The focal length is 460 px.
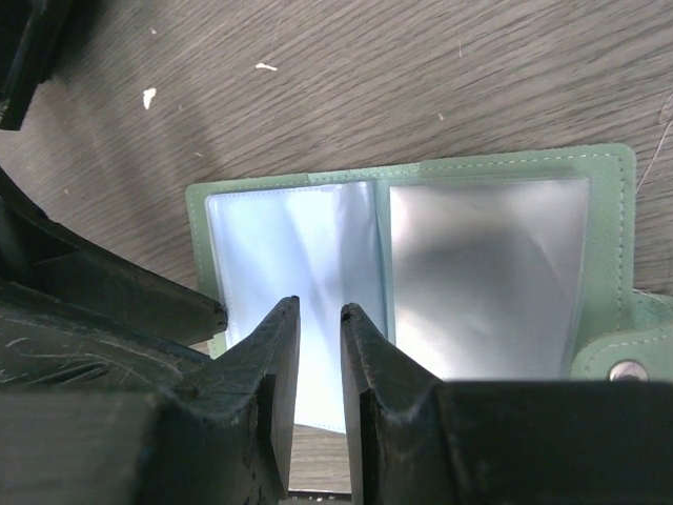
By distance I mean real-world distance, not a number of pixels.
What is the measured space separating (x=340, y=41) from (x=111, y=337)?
0.392ft

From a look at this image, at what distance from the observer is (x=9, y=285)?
12.0cm

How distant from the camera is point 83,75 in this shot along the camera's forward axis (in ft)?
0.716

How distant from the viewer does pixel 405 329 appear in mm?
156

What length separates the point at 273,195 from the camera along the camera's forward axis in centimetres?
16.9

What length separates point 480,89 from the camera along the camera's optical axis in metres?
0.138

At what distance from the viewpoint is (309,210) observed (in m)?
0.163

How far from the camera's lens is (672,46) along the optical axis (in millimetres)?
116

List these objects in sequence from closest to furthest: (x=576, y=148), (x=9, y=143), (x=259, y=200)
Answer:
(x=576, y=148) → (x=259, y=200) → (x=9, y=143)

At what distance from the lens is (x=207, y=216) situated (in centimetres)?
19.3

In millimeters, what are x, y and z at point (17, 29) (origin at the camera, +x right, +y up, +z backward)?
(-129, 90, -180)

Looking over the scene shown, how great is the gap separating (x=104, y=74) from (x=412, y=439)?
22.8 centimetres

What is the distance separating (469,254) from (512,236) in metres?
0.014

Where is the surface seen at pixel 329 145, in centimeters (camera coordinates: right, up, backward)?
(-0.3, 3.9, -16.5)

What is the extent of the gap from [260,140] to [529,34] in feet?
0.326

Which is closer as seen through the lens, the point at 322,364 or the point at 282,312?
the point at 282,312

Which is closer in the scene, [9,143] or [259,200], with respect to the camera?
[259,200]
